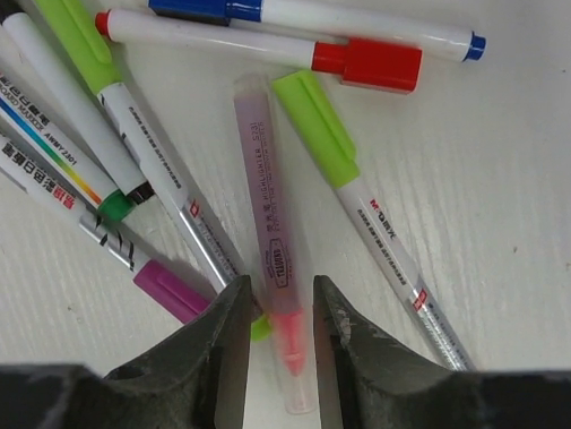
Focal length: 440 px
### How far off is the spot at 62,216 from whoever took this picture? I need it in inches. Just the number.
5.9

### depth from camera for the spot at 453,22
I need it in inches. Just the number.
5.8

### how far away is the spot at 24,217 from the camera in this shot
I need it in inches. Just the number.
6.2

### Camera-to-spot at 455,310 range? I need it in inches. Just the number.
6.3

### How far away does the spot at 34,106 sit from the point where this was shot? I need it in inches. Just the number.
5.9

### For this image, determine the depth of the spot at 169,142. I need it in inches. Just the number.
6.0

